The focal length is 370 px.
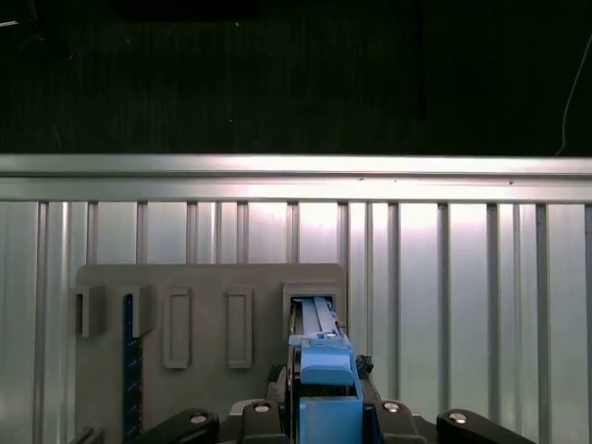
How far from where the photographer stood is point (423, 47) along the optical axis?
1095 mm

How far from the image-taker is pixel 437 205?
0.291 m

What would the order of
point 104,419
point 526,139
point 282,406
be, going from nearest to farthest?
point 282,406, point 104,419, point 526,139

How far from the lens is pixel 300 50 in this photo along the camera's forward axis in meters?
1.093

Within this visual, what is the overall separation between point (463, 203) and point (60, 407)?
0.353 meters

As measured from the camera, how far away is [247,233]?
287 mm

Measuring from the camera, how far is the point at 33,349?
0.924 feet

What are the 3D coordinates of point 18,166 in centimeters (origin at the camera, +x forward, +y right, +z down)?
(28.6, -21.8, -4.8)

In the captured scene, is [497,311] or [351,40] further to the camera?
[351,40]

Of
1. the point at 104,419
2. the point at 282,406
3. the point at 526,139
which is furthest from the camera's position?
the point at 526,139

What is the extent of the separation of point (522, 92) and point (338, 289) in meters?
1.160

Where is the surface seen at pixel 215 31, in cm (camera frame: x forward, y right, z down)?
(109.8, -23.8, -59.0)

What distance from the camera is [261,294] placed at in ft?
0.905

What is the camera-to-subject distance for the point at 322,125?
1.082 m

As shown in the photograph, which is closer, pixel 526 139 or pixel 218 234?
pixel 218 234

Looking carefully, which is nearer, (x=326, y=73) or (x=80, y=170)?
(x=80, y=170)

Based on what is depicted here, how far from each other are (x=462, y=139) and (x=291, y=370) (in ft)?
3.654

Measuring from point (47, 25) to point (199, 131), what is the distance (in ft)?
1.875

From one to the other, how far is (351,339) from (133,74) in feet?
3.647

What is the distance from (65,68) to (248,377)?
1.208 meters

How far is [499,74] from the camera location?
109.7 cm

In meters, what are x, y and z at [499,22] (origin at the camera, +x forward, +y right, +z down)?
(1.106, 0.623, -0.625)

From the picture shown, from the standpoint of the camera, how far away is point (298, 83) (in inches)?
42.84
